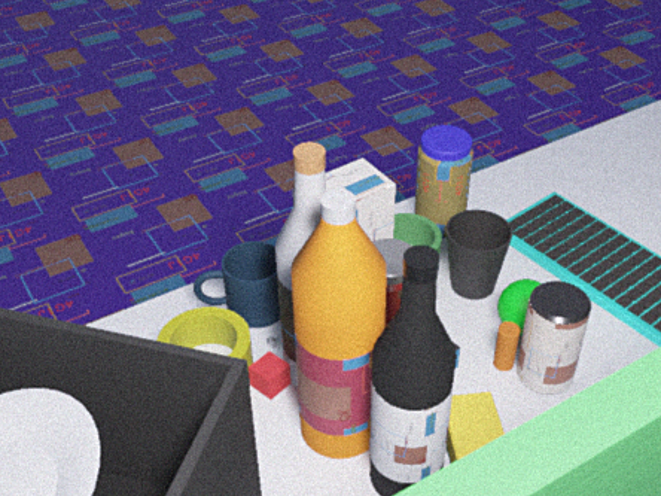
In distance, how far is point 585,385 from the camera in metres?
0.999

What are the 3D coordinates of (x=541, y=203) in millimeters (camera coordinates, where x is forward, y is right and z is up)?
(1229, 297, 63)

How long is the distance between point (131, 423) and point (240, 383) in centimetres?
15.9

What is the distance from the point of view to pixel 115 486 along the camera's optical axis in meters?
0.819

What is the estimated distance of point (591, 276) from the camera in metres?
1.113

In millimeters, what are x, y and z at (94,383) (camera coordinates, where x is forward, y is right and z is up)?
(812, -215, -123)

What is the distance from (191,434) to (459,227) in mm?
453

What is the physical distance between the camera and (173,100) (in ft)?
8.869

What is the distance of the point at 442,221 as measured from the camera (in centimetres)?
117.3

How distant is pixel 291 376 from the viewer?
3.292ft

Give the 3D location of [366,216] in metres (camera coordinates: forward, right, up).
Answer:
(1.012, 0.042, 0.036)

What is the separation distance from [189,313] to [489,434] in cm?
36.9

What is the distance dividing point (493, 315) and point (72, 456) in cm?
56.3

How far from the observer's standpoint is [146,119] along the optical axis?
8.603ft

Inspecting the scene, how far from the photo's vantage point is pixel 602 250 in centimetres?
115.0

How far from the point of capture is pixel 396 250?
95.8cm
